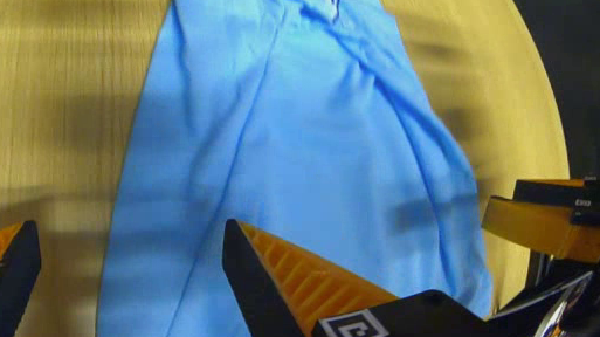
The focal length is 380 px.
1. Tell me if the spot at [282, 126] is beyond 40 cm from the camera. Yes or no?
no
2. What's the camera's distance to the spot at [128, 219]?
about 18.4 cm
3. Quick one: depth of the spot at [274, 67]?
about 24.5 cm
